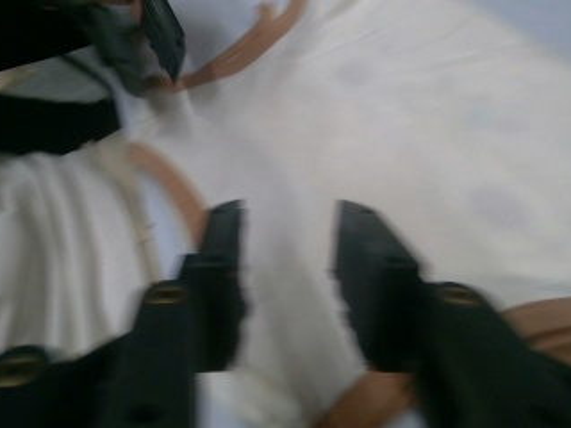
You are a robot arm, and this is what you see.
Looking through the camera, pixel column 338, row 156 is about 7.7 in away.
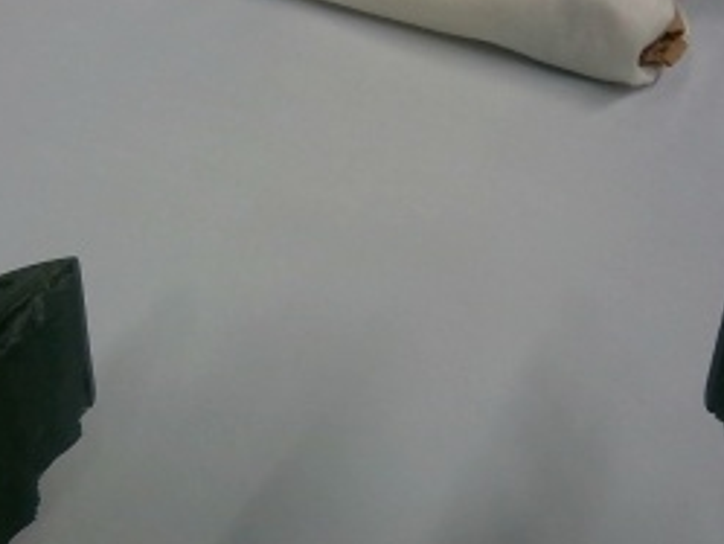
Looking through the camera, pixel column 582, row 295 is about 6.5 in away.
